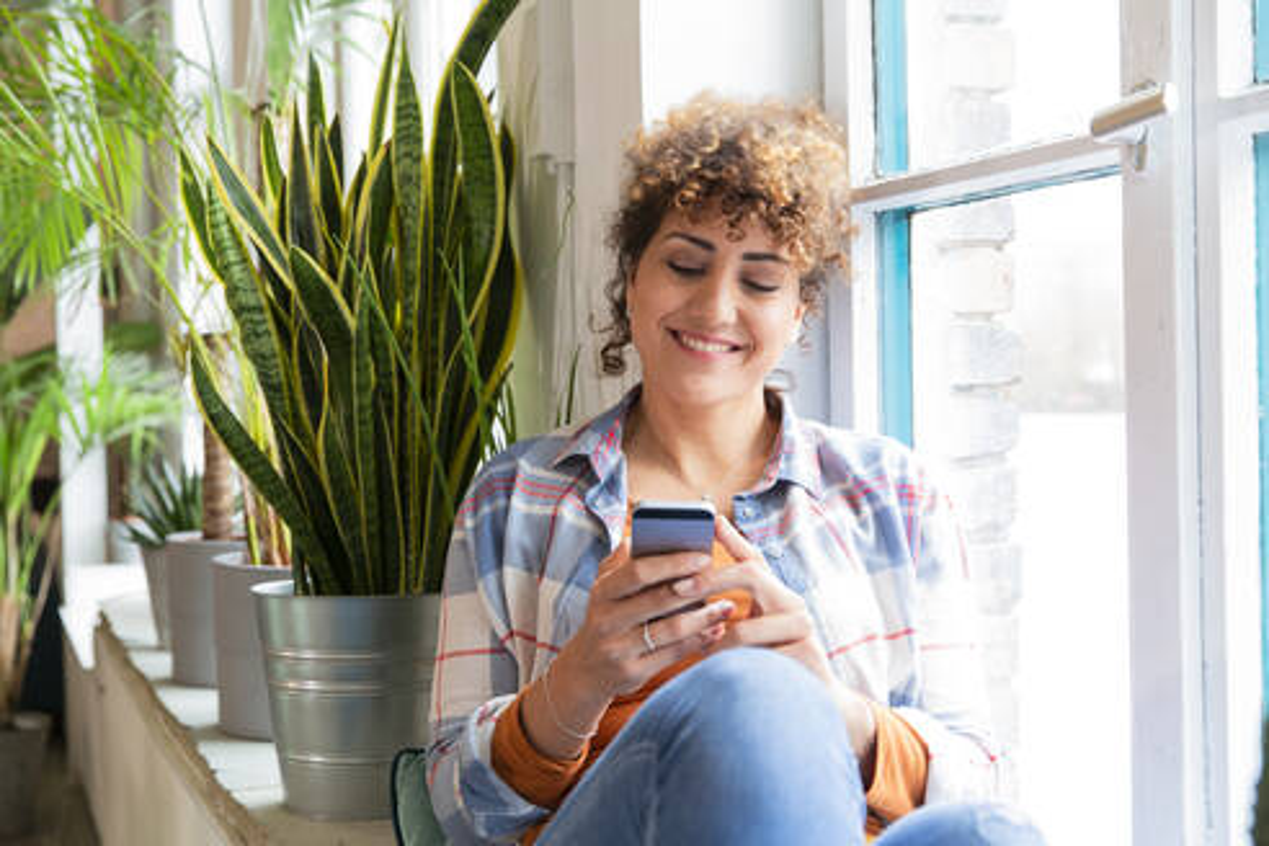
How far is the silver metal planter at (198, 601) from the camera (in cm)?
275.6
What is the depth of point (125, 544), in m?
5.000
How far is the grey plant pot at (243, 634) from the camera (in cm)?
229.1
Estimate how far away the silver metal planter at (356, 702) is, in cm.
181.0
